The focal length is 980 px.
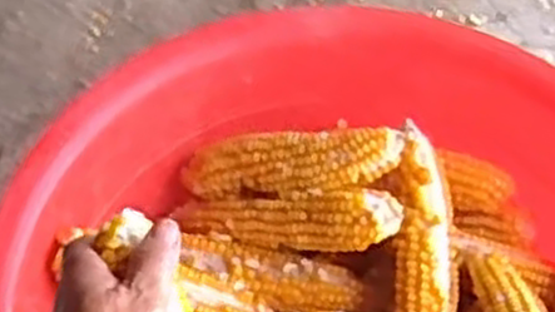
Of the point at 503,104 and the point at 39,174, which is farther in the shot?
the point at 503,104

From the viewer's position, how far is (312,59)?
2.342 ft

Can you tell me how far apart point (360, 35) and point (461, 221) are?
0.515 ft

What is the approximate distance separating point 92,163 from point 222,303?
5.05 inches

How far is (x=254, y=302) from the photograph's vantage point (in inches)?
26.67

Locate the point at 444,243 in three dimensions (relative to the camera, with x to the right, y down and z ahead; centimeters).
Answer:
(11.4, 6.0, 66.3)

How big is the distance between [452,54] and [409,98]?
47 millimetres

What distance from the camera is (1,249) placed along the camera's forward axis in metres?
0.596

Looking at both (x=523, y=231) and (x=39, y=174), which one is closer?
(x=39, y=174)

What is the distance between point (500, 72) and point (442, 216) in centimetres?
11.5

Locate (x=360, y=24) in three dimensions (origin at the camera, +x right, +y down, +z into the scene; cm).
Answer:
(5.9, -9.4, 70.4)

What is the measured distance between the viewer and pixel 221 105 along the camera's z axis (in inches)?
28.28

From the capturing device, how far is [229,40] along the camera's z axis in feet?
2.286

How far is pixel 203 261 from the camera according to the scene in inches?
27.16

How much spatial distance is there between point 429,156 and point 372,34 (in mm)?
96

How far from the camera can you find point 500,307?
2.089 ft

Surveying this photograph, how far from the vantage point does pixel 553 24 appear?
4.160 ft

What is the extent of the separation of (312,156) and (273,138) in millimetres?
33

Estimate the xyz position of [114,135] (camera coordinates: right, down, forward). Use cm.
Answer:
(-11.0, -1.3, 67.1)

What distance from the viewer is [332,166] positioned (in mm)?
671
